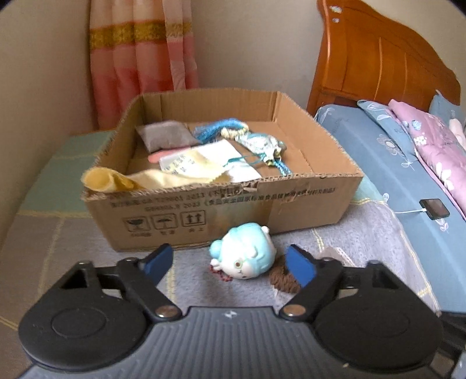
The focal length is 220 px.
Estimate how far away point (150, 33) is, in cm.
43.9
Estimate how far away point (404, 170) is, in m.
0.565
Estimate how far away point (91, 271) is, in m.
0.077
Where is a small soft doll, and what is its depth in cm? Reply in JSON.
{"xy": [246, 252], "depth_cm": 15.9}
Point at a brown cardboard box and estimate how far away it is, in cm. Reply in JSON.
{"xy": [194, 215], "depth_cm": 17.1}
